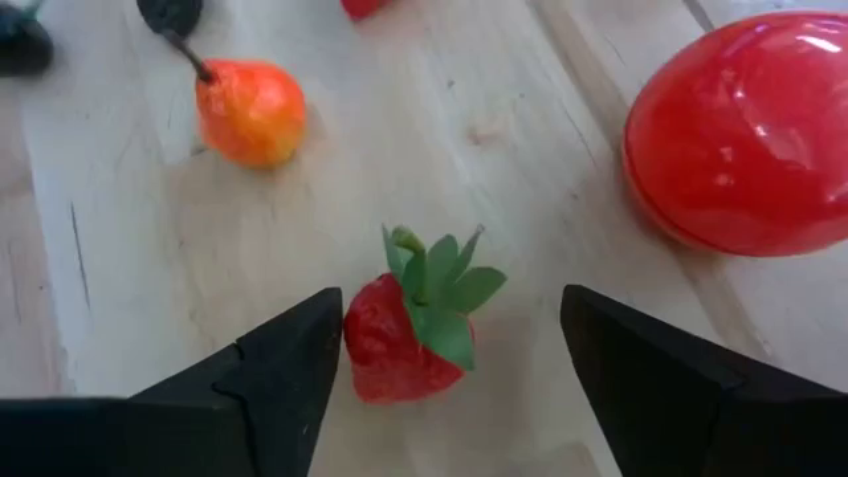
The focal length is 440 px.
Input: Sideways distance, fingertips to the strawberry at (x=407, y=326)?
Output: Left 1.4 cm
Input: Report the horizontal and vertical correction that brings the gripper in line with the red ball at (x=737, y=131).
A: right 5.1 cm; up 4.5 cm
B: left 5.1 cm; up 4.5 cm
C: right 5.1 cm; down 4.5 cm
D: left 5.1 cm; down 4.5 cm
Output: A
